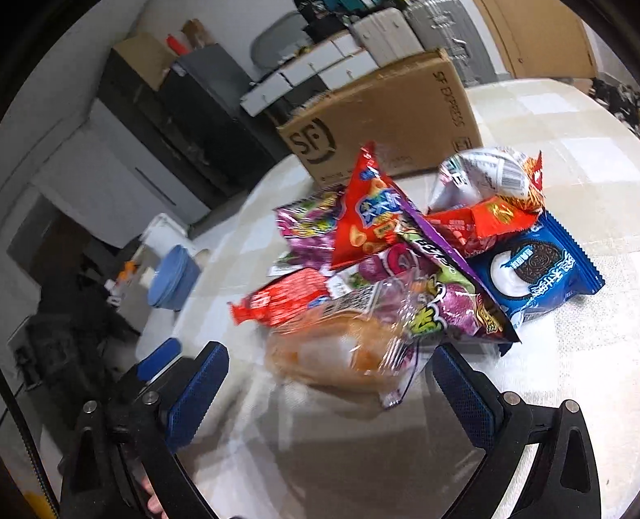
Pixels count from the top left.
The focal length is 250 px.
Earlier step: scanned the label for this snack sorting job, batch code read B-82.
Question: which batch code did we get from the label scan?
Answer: The label scan gave batch code B-82.

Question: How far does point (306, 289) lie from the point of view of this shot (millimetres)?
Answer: 190 millimetres.

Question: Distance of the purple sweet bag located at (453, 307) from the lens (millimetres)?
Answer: 104 millimetres.

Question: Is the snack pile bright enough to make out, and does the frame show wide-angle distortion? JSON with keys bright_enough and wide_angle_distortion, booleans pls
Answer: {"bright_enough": true, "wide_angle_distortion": true}

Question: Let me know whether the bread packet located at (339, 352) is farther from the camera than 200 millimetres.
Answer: No.

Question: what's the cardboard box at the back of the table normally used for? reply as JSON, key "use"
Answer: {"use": "packing and shipping goods"}

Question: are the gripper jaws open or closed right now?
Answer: open

